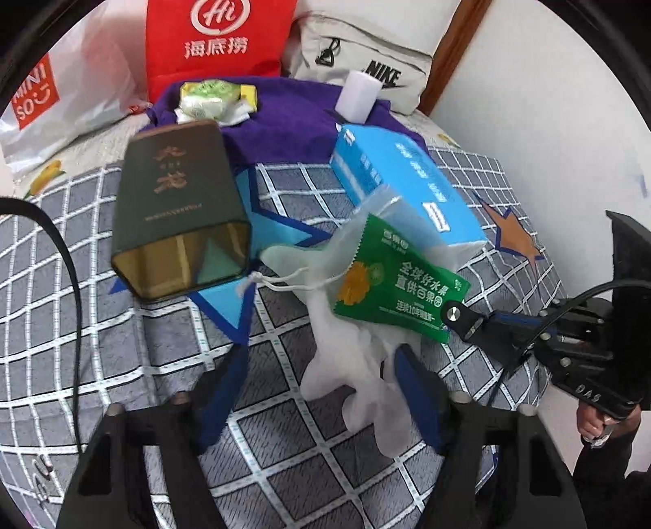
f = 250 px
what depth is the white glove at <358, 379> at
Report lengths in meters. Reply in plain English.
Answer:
It's roughly 0.117 m from the lens.
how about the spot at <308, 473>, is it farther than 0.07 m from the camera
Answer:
Yes.
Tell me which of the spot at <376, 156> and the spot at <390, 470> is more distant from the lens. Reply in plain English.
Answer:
The spot at <376, 156> is the farther one.
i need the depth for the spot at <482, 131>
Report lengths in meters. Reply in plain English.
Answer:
About 0.497 m from the camera.
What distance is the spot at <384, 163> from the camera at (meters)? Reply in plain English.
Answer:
Estimated at 0.187 m.
